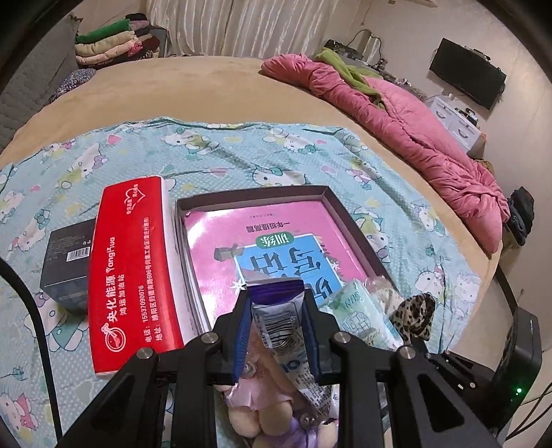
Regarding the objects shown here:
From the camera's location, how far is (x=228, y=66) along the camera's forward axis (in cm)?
97.1

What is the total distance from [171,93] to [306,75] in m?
0.577

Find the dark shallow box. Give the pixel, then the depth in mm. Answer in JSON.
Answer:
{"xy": [325, 195], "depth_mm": 336}

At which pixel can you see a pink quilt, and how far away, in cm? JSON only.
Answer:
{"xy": [421, 135], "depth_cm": 60.9}

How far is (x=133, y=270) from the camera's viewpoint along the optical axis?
126 mm

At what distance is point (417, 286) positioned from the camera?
285mm

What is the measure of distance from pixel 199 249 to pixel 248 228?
0.068 m

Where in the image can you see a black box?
(66, 266)

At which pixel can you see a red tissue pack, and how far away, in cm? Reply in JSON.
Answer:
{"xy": [130, 262], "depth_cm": 12.9}

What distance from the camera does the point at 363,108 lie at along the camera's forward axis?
2.243 feet

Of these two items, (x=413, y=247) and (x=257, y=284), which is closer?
(x=257, y=284)

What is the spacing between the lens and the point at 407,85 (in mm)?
1749

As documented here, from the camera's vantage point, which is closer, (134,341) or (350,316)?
(134,341)

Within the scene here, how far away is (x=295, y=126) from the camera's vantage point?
1.758 feet

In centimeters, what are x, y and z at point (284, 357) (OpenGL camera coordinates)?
(0.5, -8.5, -12.0)

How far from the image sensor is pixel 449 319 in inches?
10.17

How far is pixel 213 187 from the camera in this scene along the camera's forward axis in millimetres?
324

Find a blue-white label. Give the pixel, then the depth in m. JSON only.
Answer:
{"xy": [279, 329], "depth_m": 0.117}

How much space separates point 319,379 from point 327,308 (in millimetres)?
117

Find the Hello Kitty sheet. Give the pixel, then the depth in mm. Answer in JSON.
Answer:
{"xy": [244, 152], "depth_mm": 400}

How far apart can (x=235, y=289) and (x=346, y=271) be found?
14.6 cm

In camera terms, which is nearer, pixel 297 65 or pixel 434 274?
pixel 434 274

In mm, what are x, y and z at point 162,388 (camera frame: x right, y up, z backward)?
(-40, -57, -52)
